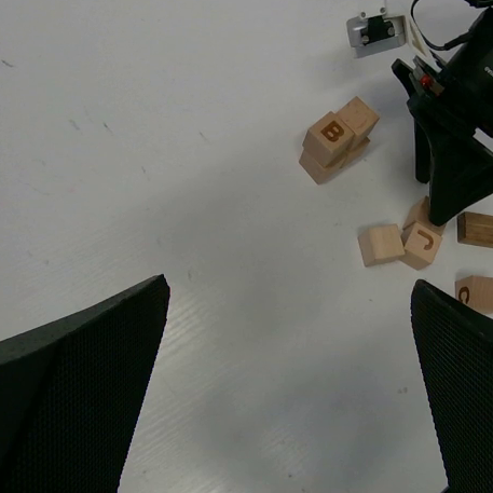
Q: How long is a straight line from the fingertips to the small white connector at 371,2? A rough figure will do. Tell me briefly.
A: My estimate: 25 centimeters.
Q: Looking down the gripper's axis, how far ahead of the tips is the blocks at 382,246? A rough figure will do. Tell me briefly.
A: About 15 centimeters, forward only.
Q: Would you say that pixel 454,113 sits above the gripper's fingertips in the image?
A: Yes.
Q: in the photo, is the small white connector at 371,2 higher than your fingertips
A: Yes.
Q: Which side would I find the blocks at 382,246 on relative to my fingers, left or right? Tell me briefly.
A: It's right for the blocks at 382,246.
